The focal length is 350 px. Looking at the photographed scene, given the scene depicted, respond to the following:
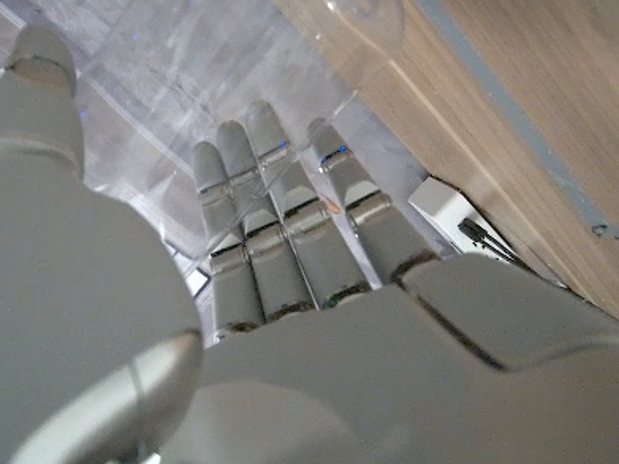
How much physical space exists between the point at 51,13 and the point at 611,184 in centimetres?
50.7

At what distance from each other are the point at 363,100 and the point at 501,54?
0.967 feet

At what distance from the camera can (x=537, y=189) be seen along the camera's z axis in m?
0.313

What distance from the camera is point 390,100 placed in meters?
0.401

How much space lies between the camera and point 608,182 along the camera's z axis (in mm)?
230

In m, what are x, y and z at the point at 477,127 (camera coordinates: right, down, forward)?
(0.122, -0.073, 0.296)

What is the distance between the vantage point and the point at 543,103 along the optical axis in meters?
0.211

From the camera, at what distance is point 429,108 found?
338 millimetres

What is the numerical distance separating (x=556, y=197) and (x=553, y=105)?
11.4 cm

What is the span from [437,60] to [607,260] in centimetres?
20.7

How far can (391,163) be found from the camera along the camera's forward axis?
53.9 cm

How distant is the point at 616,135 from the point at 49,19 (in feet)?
1.607

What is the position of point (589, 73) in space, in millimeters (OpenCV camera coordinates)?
(112, -60, 169)

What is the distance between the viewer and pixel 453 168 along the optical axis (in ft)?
1.443

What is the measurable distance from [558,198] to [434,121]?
0.111 metres

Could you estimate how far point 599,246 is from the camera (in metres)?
0.319

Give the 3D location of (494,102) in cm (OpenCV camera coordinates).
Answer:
(11.1, -7.5, 24.5)

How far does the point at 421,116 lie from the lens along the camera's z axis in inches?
14.48
